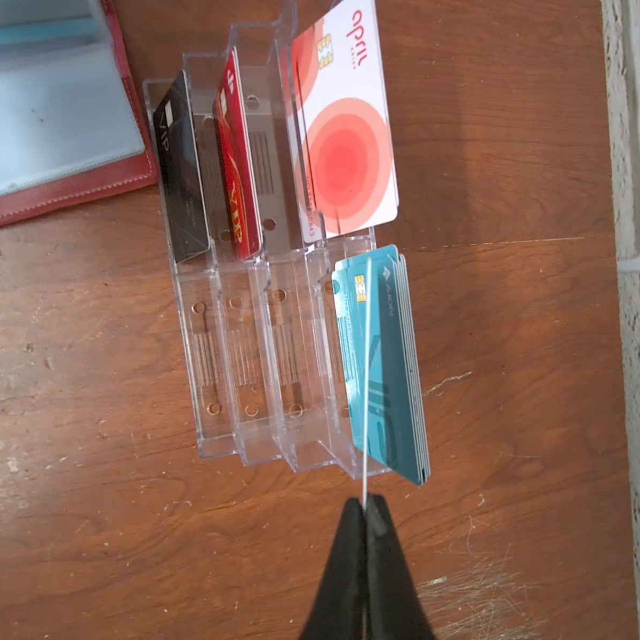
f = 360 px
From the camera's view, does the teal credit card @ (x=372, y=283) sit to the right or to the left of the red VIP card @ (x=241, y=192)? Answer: right
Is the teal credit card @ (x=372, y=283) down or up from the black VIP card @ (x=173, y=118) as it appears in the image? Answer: down
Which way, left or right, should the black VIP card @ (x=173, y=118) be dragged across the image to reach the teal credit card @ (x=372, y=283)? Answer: right
